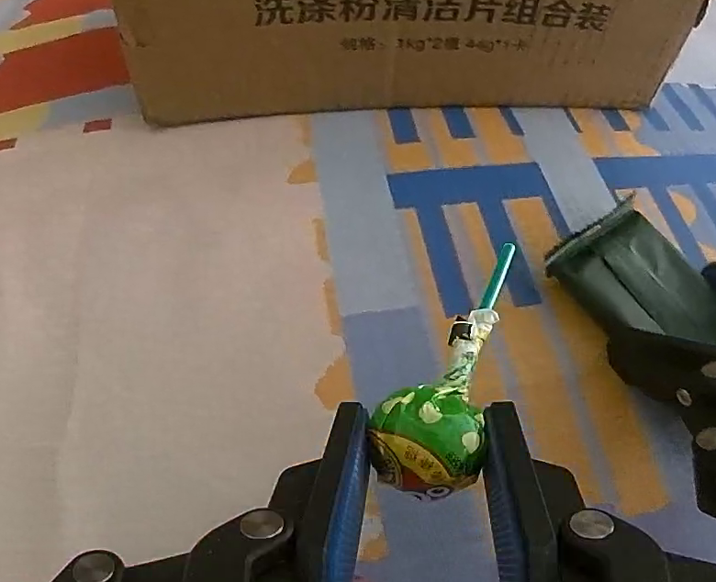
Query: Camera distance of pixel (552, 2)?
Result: 18.0 cm
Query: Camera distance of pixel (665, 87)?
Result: 24.8 cm
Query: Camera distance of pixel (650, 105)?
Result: 23.9 cm
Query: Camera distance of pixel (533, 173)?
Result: 21.0 cm
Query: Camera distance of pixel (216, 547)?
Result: 7.3 cm
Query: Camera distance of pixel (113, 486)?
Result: 14.5 cm
